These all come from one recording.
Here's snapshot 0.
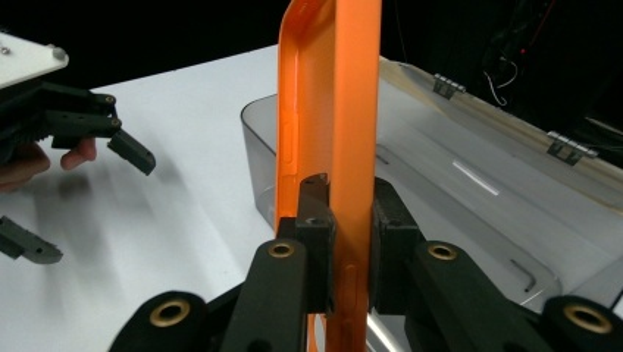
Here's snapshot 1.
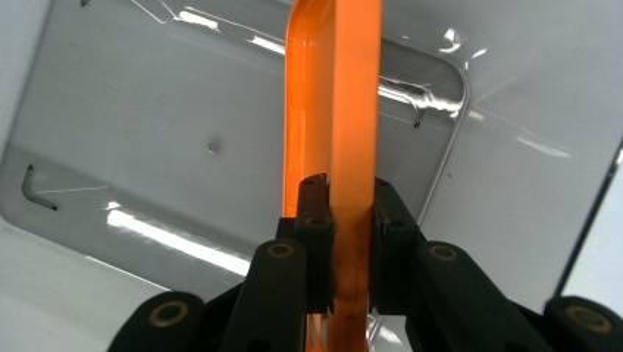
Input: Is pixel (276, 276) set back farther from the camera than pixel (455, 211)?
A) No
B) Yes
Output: A
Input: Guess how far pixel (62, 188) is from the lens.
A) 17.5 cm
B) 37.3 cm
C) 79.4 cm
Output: A
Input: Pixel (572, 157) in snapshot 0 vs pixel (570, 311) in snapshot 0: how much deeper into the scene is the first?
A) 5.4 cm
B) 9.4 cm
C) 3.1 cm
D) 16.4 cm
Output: D
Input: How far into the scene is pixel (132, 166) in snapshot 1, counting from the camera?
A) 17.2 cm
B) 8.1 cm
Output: A
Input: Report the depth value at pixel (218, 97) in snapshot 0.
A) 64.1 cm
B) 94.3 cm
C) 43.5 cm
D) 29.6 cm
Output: C
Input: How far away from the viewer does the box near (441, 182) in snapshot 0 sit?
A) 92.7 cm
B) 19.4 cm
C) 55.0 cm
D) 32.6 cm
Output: D
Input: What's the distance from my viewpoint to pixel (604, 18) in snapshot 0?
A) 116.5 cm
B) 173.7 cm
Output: A
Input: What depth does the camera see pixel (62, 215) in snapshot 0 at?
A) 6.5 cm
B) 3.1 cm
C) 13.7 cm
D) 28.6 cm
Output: D
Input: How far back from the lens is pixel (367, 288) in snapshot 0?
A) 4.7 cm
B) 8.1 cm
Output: B
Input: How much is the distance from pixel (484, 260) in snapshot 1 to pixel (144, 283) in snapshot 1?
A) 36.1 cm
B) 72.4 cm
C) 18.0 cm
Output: C
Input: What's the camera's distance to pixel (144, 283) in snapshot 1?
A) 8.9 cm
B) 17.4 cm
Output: B
